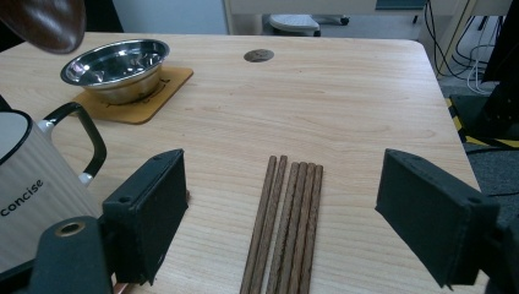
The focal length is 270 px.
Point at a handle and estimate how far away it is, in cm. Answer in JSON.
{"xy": [72, 107], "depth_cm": 20.2}
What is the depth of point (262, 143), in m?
0.275
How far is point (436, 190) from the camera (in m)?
0.070
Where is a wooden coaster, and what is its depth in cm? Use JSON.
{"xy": [134, 113], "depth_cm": 33.0}
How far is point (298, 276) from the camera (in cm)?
17.0
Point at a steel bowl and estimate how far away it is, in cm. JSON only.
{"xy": [115, 70], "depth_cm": 38.6}
